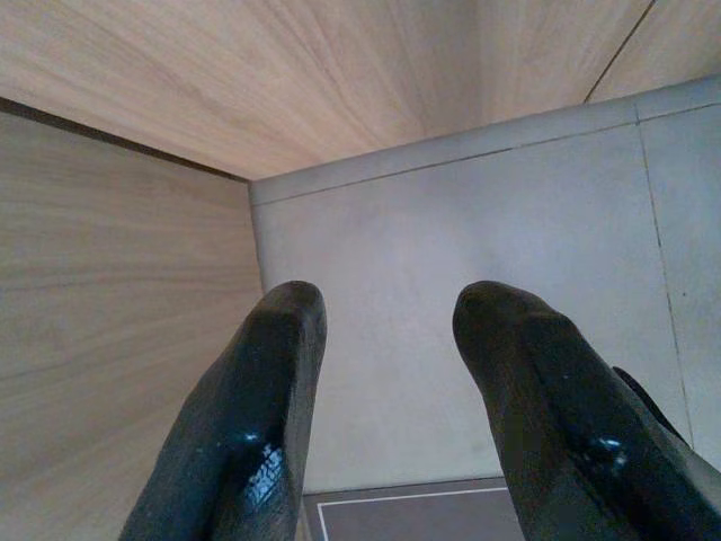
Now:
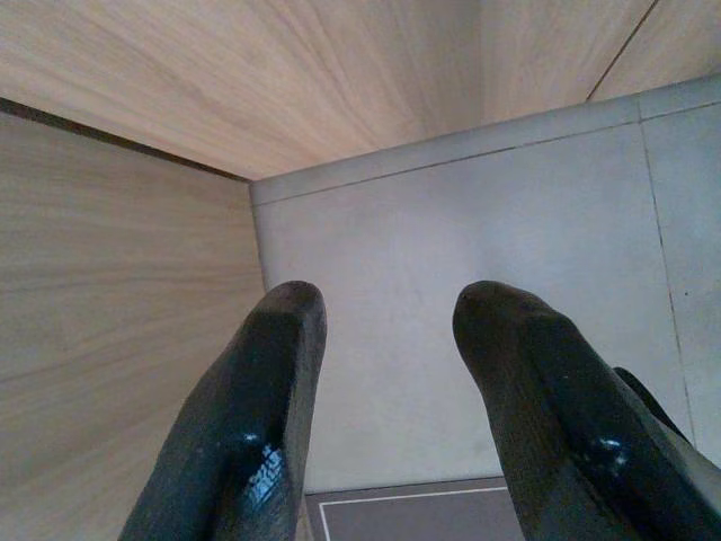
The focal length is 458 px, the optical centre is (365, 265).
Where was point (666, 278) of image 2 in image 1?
[664, 279]
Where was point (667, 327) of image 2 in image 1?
[665, 328]
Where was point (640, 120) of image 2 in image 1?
[638, 121]
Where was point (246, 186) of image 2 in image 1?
[245, 186]
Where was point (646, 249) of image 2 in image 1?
[644, 250]
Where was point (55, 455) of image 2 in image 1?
[52, 455]
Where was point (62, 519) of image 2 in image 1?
[59, 518]
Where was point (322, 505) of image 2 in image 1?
[320, 505]
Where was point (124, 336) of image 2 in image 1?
[122, 335]
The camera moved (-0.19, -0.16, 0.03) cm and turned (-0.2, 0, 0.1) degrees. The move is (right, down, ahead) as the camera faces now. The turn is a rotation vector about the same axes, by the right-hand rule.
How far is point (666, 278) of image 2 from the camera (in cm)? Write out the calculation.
Same point in image 1: (664, 279)
Lens distortion: small
Without the rotation = (664, 279) rotated by (0.2, 0, -0.1) degrees = (664, 277)
Parallax in x = 664 - 666 = -2 px, too small to triangulate
Estimated depth ≈ 63.0 cm
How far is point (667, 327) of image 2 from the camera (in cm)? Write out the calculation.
Same point in image 1: (665, 328)
Lens distortion: small
Without the rotation = (665, 328) rotated by (0.2, 0, -0.1) degrees = (665, 326)
Parallax in x = 665 - 667 = -2 px, too small to triangulate
Estimated depth ≈ 63.4 cm
